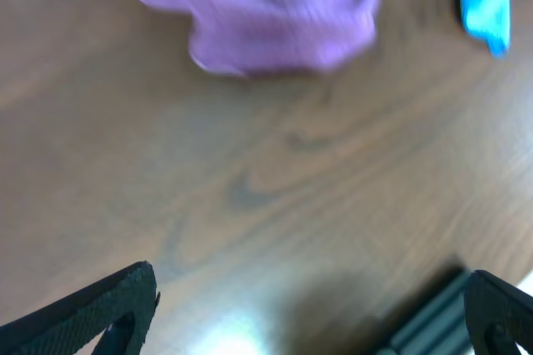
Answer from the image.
In the end effector's own frame, reaching the purple cloth @ column 256, row 35 takes a move of 49 mm to the left, 67 mm up and 241 mm forward.
In the end effector's own frame, reaching the blue cloth @ column 493, row 25 takes a move of 190 mm to the right, 77 mm up and 296 mm forward.
